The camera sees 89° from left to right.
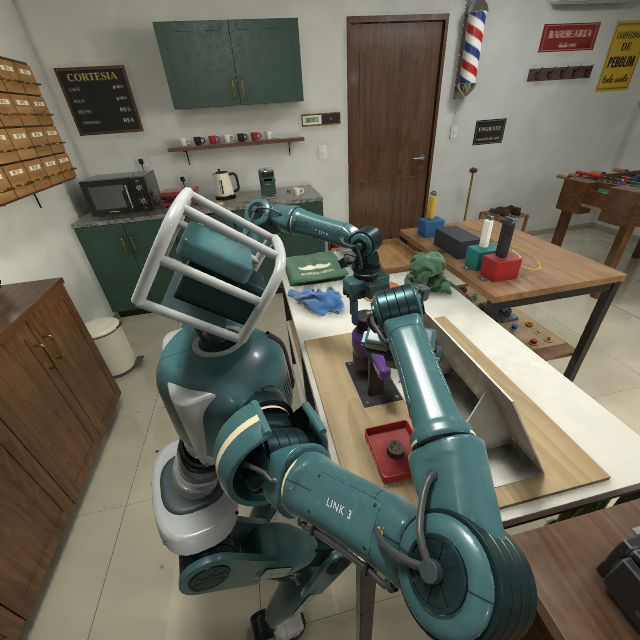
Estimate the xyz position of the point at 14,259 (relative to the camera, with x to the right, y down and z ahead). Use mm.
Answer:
(-1731, -343, 1846)

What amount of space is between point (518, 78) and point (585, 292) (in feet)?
9.834

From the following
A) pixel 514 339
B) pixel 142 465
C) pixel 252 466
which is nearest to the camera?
pixel 252 466

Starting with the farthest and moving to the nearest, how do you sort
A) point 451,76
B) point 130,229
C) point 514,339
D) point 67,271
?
point 451,76 > point 130,229 > point 67,271 > point 514,339

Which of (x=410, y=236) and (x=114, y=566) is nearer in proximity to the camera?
(x=114, y=566)

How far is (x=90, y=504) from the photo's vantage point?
60.24 inches

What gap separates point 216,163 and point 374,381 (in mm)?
2847

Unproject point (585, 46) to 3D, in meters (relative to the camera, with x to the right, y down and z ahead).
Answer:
(2.527, -2.603, 3.102)

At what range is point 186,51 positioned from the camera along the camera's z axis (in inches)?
91.02

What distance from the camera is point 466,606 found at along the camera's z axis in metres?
0.224

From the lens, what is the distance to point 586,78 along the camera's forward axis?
325.9 cm

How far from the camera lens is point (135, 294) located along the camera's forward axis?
17.92 inches

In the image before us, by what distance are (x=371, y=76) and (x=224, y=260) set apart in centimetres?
321.5

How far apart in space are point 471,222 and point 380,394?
1477 mm

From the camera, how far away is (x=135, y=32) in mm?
2418

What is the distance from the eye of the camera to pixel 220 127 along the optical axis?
2.832 meters

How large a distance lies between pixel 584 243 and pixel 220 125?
4143 mm

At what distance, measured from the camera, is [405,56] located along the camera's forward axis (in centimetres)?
286.4

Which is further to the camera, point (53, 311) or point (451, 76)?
point (451, 76)

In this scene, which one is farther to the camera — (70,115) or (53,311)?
(70,115)

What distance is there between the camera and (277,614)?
0.978m

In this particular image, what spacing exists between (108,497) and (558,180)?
5030mm

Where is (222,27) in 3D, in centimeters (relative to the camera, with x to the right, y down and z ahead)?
(-68.3, -204.9, 228.3)
